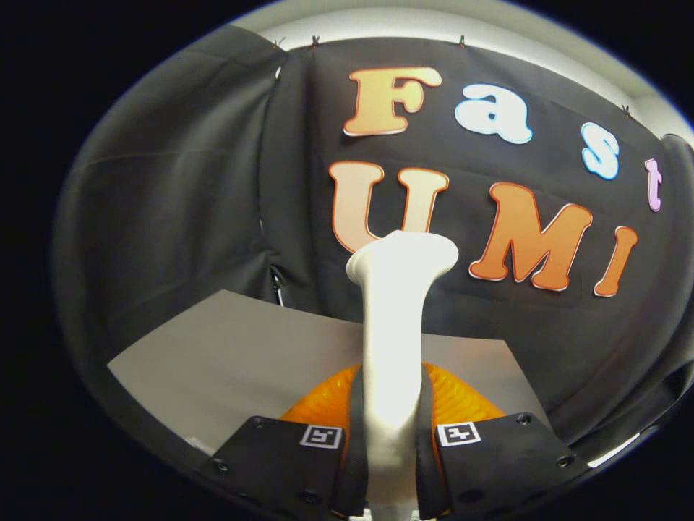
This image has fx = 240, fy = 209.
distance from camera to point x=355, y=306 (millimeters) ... 834
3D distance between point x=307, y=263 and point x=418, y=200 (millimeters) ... 463
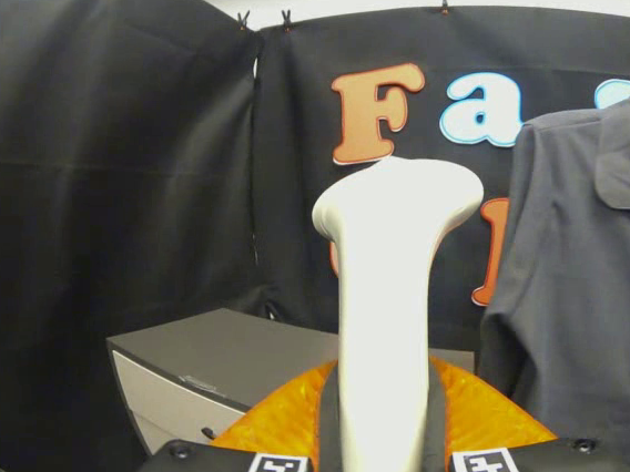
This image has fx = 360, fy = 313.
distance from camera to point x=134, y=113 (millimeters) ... 786
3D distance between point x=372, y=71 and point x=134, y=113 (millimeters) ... 714
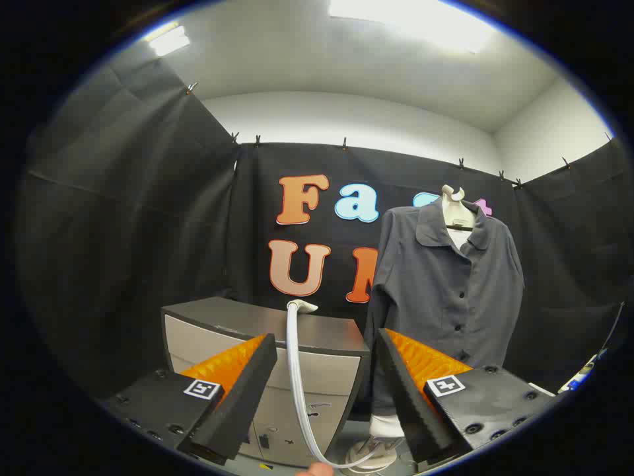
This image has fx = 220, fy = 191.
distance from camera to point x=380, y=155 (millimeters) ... 1238
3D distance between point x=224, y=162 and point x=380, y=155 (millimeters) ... 953
